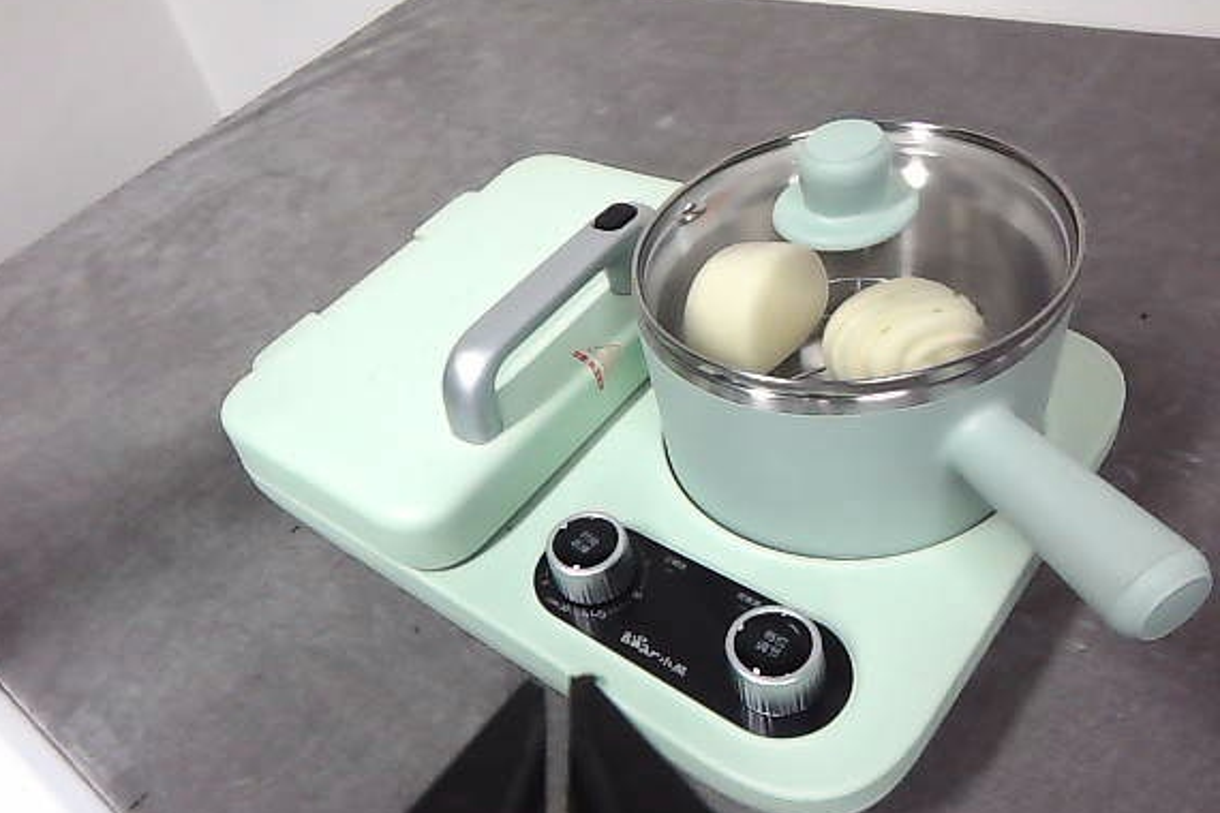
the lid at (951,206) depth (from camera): 37.6 cm
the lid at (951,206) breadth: 10.2 cm
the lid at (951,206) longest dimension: 15.4 cm
